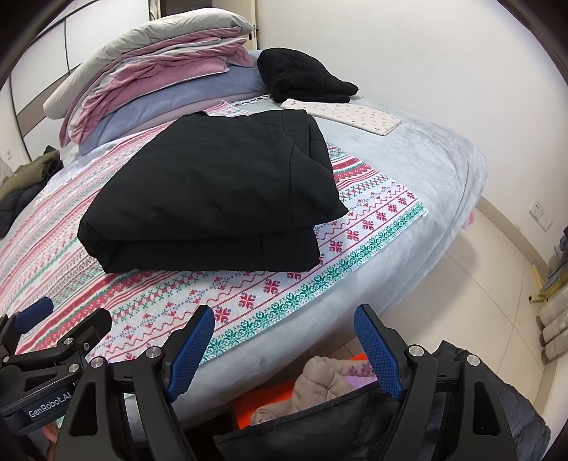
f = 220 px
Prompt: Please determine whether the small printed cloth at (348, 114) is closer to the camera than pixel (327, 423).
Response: No

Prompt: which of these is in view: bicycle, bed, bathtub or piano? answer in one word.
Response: bed

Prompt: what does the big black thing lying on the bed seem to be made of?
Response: it seems to be made of fabric.

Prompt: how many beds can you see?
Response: there is one bed.

